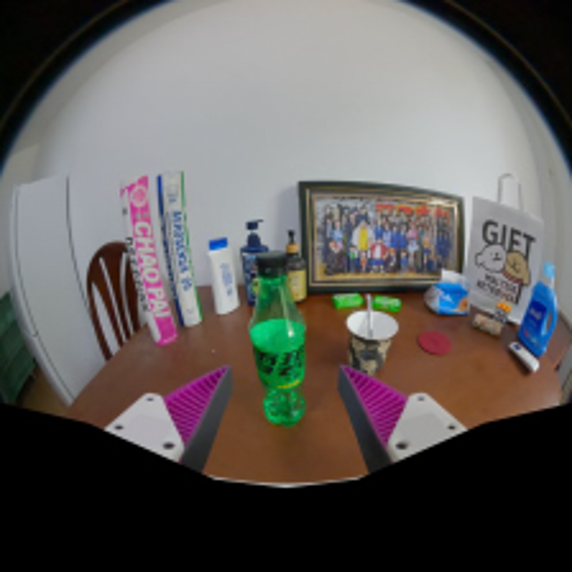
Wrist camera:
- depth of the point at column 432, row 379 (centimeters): 33
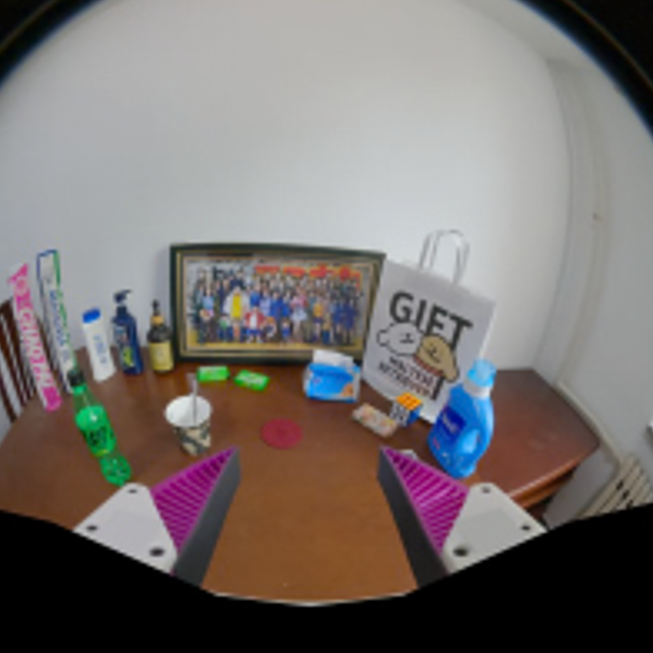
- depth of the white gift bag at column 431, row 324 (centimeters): 65
